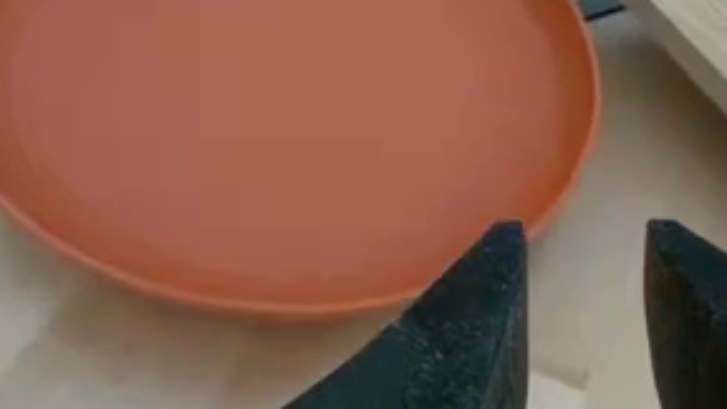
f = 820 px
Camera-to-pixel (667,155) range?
286 millimeters
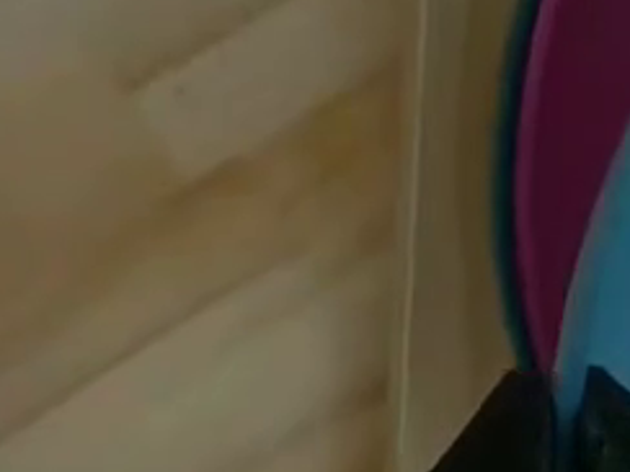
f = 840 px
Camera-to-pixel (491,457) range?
75 millimeters
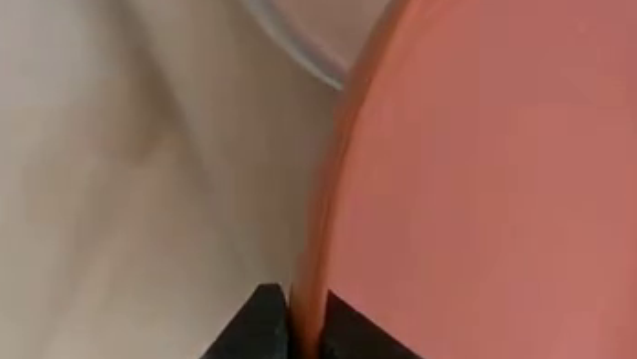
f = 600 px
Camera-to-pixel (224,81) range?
220 millimeters
